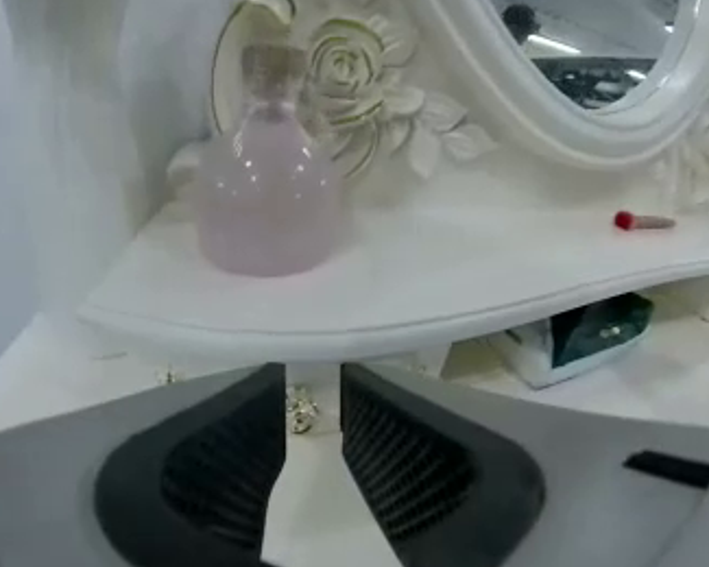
Which one is closer to the lens, point x=55, y=182 or the dark box @ x=585, y=332, in this image? Answer: Point x=55, y=182
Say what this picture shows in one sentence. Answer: A gripper faces an ornate white vanity with a mirror and a corked bottle of pinkish liquid on its shelf.
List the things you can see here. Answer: Corked bottle of pink liquid, mirror, carved rose, white shelf, red-tipped item, green and white container, gold ornate pieces, gripper jaws
What depth does the camera see point x=369, y=400 at (m)? Answer: 0.094 metres
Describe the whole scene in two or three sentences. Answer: A white vanity with carved floral decoration and a mirror holds a corked glass bottle of pale pink liquid and a small red-tipped item on its upper shelf. Below the shelf sits a white container with a dark green part, along with some small gold ornate pieces. The dark padded jaws of a gripper reach in from the bottom of the view.
What's the z-distance of point x=463, y=408 from the camera (m)? Answer: 0.078 metres
